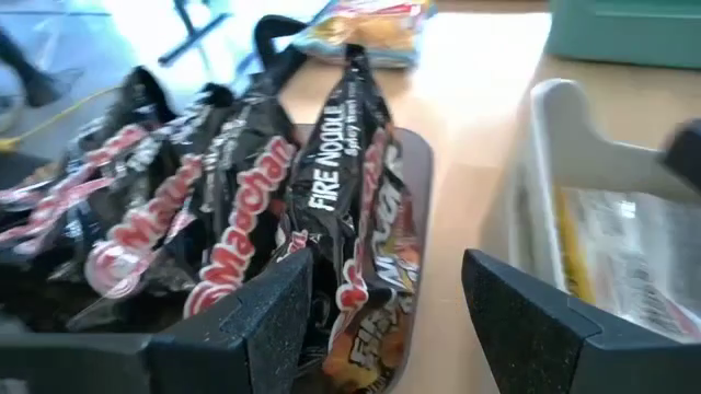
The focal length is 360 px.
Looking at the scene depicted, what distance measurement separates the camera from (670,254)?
0.652ft

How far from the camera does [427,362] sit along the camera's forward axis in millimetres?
183

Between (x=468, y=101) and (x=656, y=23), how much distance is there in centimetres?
15.9

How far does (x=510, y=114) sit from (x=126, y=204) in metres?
0.282

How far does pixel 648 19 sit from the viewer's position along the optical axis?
0.289m

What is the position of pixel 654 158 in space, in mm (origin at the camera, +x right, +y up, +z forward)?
(182, 26, 212)

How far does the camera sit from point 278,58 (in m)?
0.382

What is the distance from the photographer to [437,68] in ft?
1.159

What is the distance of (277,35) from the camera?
42.5cm

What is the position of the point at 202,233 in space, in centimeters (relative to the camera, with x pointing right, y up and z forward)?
(-6.3, -1.4, 14.8)

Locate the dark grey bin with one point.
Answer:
(418, 206)

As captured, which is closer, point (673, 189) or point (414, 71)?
point (673, 189)

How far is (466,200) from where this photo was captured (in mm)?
246

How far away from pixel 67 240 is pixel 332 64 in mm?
307

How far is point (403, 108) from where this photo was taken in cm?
32.0

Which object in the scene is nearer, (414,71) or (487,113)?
(487,113)

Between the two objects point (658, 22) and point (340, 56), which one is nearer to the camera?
point (658, 22)

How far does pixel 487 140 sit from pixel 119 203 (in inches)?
9.83
